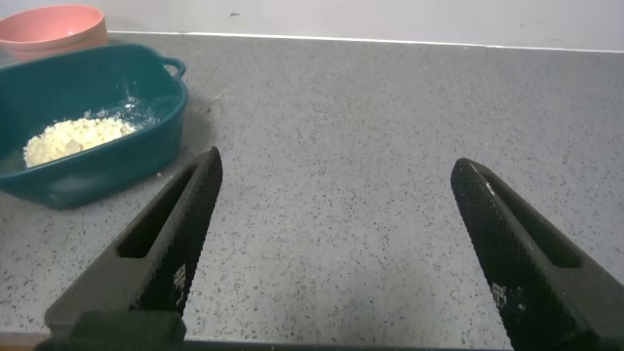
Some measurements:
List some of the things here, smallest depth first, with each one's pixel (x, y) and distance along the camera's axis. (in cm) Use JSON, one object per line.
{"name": "teal plastic basin", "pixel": [145, 88], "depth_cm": 42.1}
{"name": "pink bowl", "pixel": [43, 31], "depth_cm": 50.9}

